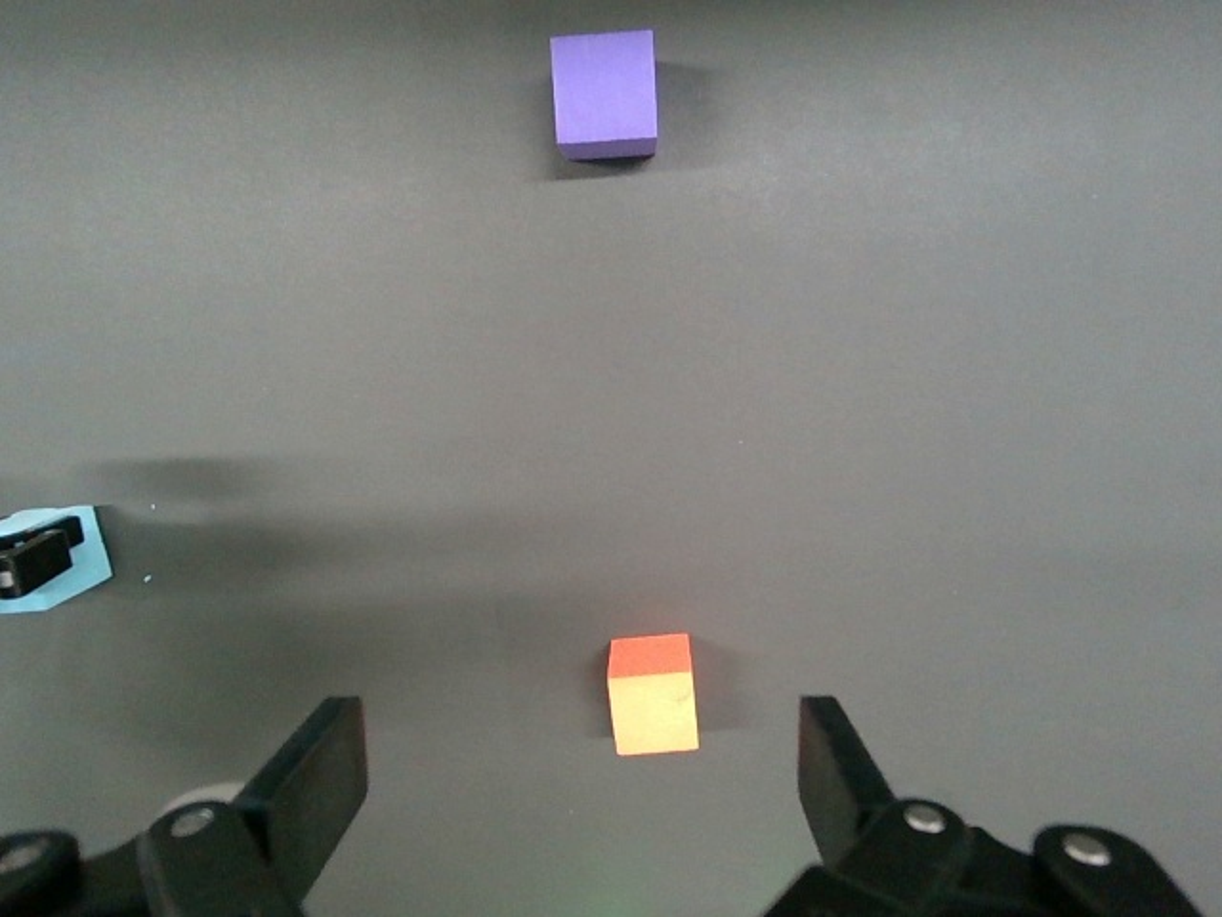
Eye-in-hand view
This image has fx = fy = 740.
Operator: If the arm is centered on the light blue block at (x=90, y=564) and needs to be centered on the orange block at (x=652, y=686), does it move right or left in the camera view?
1) right
2) left
Robot: 1
Operator: To keep a tool well away from the orange block at (x=652, y=686), on which side of the light blue block at (x=90, y=564) should it wait, left or right in the image?
1) left
2) right
Robot: 1
Operator: If this photo were flipped upside down, would the light blue block at (x=90, y=564) appear above the purple block at (x=604, y=86)?
1) no
2) yes
Robot: 2
